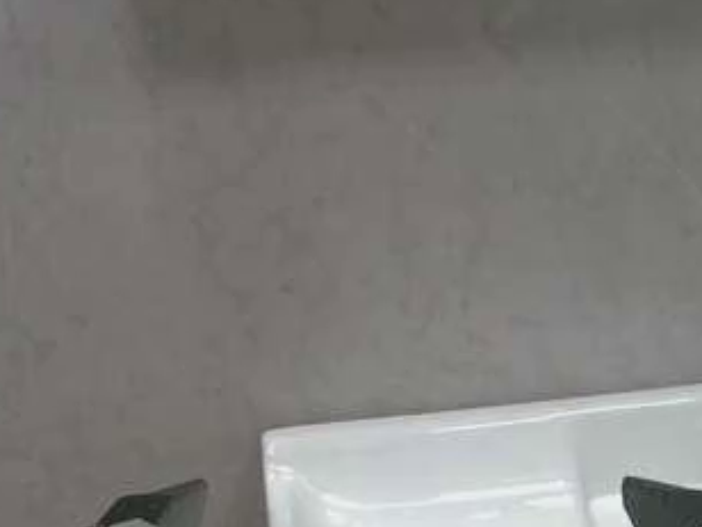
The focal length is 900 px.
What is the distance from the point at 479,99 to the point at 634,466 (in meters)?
0.278

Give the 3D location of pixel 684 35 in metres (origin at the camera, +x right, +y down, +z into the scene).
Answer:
(0.219, -0.149, 0.586)

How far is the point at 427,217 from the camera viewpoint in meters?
0.597

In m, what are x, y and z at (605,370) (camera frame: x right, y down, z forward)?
(0.183, 0.077, 0.638)

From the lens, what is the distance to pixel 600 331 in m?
0.631

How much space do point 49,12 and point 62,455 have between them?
0.955ft

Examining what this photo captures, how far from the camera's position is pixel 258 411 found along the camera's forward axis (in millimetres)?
622

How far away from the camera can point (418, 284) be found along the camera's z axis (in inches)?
23.91

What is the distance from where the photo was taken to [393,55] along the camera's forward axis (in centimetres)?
56.9

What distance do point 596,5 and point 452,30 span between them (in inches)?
3.73

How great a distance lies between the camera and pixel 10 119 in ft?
1.842

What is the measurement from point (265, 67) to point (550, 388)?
0.296 m

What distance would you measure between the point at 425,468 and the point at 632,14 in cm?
32.7

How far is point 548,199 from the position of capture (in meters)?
0.602

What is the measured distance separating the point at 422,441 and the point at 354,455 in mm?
48

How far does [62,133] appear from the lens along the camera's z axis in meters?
0.566

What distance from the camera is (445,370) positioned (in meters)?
0.624

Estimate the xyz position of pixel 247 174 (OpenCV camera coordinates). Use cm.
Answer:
(-6.6, -5.7, 58.1)
